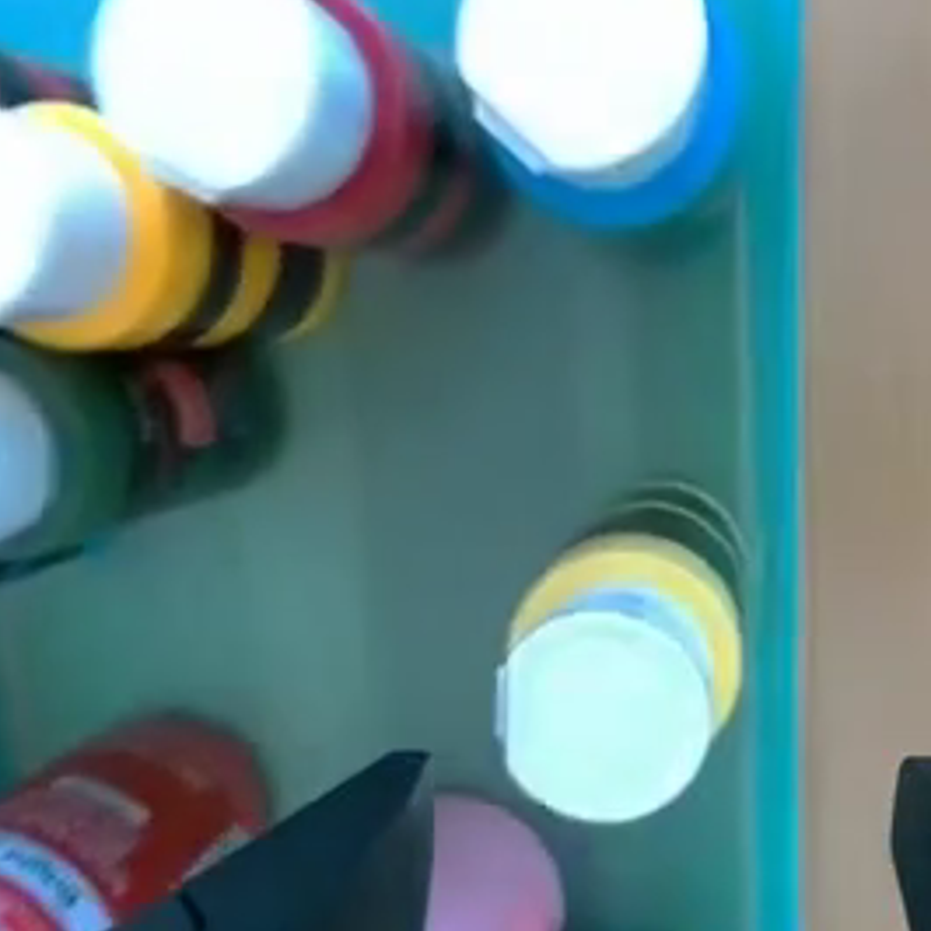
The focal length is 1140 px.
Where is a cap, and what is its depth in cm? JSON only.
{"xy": [232, 71], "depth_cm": 12.6}
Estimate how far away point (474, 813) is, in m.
0.25
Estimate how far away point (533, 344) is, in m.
0.23
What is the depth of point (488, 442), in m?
0.23
